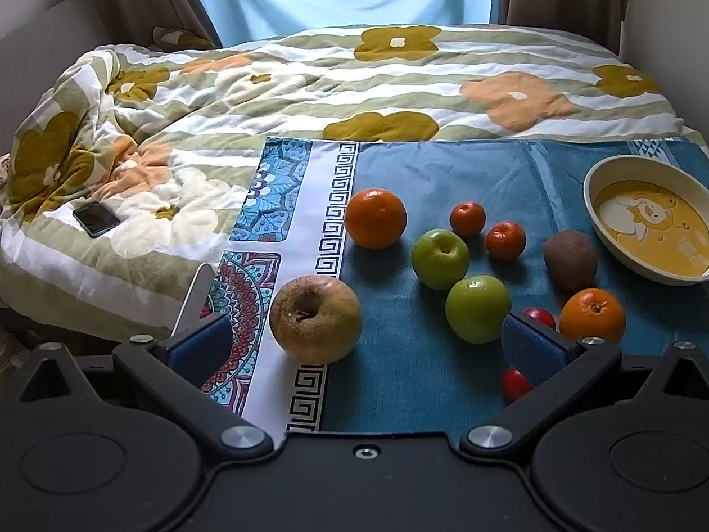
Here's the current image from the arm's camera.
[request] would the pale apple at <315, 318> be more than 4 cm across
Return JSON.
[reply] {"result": true}
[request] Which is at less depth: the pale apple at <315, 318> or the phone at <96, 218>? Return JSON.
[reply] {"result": "pale apple"}
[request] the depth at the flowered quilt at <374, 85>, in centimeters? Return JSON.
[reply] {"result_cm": 109.0}
